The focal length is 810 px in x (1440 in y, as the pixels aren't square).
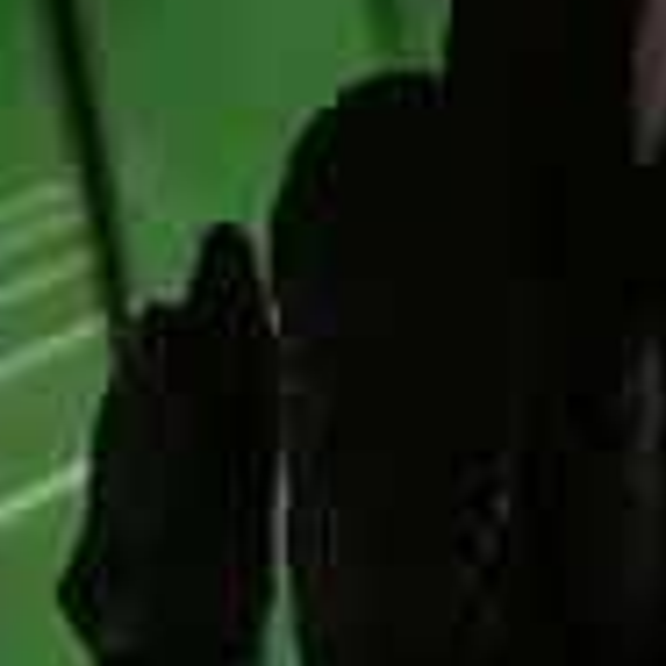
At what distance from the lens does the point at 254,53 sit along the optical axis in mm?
1246

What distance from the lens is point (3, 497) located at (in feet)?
4.13

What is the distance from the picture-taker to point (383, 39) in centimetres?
130.4

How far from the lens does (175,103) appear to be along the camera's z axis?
1.22 meters

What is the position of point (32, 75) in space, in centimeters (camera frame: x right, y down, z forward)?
(-40.9, -19.8, 121.8)

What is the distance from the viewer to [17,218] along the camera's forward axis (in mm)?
1231

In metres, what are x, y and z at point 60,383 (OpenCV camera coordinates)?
(-0.395, 0.045, 1.273)

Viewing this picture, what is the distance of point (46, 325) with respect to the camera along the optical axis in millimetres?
1258

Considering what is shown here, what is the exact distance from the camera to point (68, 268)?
49.60 inches

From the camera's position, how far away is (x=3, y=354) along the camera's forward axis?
124.2 centimetres

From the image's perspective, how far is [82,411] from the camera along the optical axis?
1.29m

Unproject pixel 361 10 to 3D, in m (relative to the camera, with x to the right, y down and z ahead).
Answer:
(0.050, -0.279, 1.288)

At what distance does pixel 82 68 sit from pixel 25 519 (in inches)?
38.01
